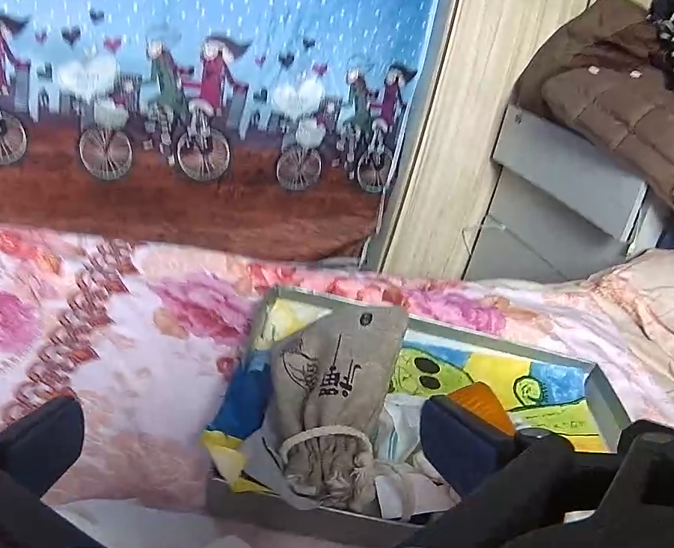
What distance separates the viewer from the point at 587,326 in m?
0.679

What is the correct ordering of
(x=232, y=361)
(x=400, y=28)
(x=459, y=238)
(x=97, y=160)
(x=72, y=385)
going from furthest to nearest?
(x=459, y=238), (x=400, y=28), (x=97, y=160), (x=232, y=361), (x=72, y=385)

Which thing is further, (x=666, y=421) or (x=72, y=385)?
(x=666, y=421)

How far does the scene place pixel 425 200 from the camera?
4.150 feet

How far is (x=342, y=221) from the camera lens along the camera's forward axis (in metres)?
1.213

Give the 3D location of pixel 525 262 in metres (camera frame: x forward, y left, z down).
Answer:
(1.177, -0.414, -0.024)

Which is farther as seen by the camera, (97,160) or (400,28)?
(400,28)

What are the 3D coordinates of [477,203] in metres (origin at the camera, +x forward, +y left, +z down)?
(1.295, -0.336, -0.165)

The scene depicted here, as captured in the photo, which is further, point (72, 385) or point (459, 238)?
point (459, 238)

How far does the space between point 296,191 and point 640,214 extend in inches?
26.49

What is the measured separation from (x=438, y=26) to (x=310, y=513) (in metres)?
1.052

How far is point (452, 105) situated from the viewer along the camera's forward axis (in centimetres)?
117.5

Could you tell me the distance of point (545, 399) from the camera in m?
0.532

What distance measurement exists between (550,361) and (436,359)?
135 mm

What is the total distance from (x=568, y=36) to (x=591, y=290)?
24.72 inches

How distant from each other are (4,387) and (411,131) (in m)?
1.009

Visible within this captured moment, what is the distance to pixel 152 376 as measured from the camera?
0.413m

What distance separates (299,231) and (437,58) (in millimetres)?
480

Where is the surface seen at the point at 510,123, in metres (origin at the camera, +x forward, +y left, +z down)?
(1.175, -0.393, -0.327)

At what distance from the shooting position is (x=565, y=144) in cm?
101.4

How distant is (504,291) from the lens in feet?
2.403

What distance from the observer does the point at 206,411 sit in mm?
402

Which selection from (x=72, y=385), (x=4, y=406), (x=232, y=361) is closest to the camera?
(x=4, y=406)
